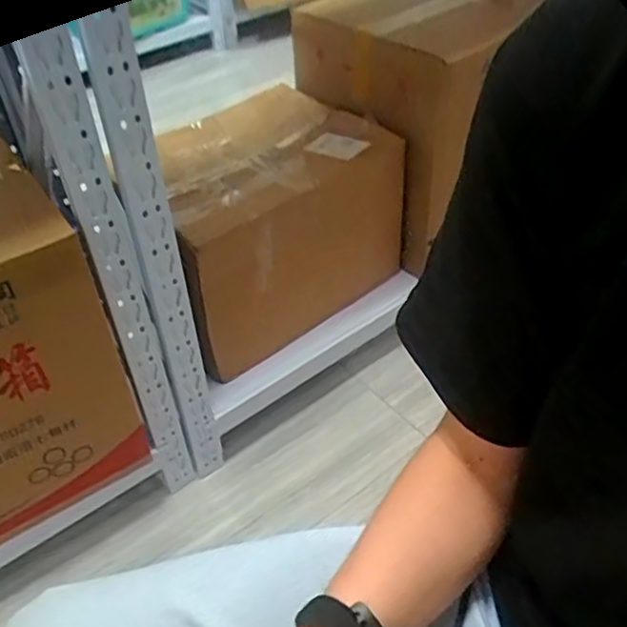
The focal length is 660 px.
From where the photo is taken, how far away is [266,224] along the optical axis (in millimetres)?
1056

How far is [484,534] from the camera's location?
42.6 cm

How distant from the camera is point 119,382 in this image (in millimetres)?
988

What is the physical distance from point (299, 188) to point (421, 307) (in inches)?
28.43

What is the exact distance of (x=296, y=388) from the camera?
1.270m

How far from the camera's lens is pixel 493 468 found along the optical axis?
42.7cm

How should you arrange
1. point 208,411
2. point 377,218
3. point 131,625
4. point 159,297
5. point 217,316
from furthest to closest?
1. point 377,218
2. point 208,411
3. point 217,316
4. point 159,297
5. point 131,625

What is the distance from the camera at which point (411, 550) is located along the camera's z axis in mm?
416

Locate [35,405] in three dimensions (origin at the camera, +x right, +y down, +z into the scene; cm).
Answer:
(-38.4, 12.7, 90.9)

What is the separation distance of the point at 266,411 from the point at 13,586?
514mm

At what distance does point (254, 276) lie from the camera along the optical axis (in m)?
1.062

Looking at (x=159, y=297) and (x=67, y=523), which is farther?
(x=67, y=523)

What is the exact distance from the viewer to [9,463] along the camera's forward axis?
944mm

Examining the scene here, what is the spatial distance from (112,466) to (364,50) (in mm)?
847

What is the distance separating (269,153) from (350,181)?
0.154 meters

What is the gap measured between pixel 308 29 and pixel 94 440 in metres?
0.776

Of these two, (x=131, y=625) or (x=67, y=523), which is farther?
(x=67, y=523)

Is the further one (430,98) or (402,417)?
(402,417)

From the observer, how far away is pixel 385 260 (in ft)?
4.333

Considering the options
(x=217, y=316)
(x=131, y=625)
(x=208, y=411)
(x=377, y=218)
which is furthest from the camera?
(x=377, y=218)

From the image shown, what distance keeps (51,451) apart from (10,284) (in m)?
0.343

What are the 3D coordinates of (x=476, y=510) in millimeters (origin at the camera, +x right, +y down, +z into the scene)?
(106, 127, 425)

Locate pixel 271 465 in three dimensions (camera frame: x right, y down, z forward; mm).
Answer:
(-80, 286, 1236)
